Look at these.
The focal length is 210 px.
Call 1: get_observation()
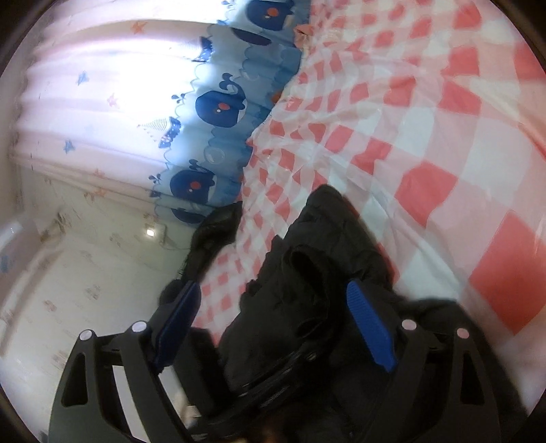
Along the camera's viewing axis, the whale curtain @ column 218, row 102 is 835 millimeters out.
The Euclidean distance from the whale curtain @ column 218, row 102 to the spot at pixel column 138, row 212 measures 834 millimeters.
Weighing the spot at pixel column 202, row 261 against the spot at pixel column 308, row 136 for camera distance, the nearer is the spot at pixel column 308, row 136.
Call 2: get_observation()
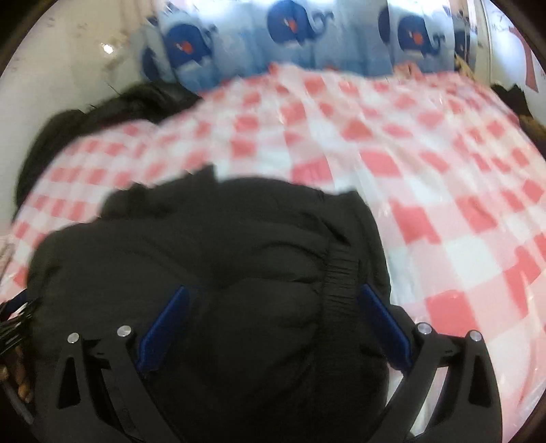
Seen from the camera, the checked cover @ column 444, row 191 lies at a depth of 213 millimeters.
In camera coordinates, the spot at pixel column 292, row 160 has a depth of 333 millimeters.
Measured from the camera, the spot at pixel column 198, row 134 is 471 millimeters away.
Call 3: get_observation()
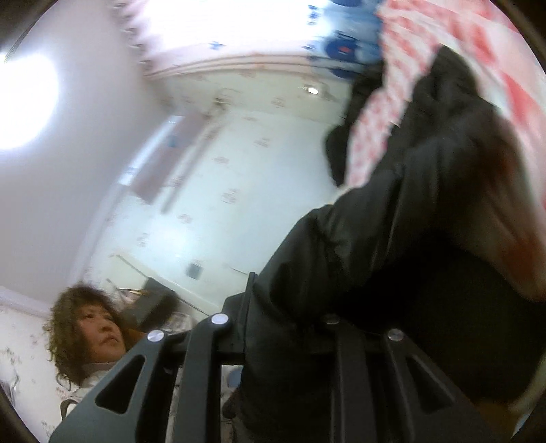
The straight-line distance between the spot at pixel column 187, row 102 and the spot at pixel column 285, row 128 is 1180 millimeters.
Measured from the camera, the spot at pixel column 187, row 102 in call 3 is 1839 millimeters away.
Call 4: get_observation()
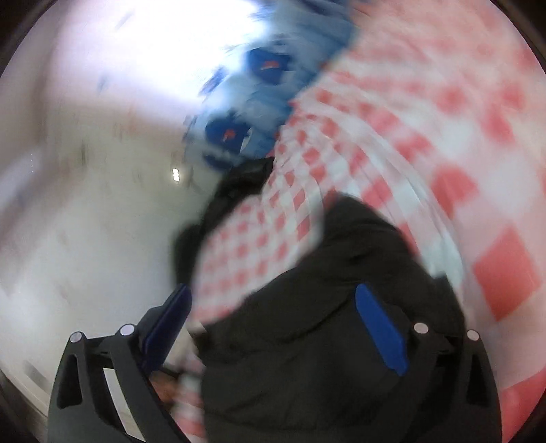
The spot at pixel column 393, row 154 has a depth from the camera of 279 millimeters.
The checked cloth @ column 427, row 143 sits 209 millimeters from the camera.
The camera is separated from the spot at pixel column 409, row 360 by 54 millimeters.
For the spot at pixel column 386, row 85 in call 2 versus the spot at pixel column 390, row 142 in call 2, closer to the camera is the spot at pixel column 390, row 142 in call 2.
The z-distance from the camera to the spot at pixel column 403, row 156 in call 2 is 273 millimeters.
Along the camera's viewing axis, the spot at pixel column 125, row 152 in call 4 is 1115 millimeters out.
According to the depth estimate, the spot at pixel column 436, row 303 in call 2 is 134 millimeters from the camera.
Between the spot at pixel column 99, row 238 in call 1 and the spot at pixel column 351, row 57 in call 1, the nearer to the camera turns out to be the spot at pixel column 351, row 57 in call 1.
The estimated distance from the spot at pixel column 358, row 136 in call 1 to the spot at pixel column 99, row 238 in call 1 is 1659 millimeters.
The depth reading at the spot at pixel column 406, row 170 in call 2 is 252 millimeters.
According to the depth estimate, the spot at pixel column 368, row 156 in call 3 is 930 millimeters from the camera.
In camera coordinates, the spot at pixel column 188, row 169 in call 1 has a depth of 970 millimeters.
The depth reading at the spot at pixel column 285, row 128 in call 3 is 1592 millimeters.
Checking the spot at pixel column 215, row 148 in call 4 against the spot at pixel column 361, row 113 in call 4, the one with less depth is the spot at pixel column 361, row 113 in call 4.
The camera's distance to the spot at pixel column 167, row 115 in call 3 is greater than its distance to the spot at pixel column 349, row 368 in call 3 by 1836 millimeters.
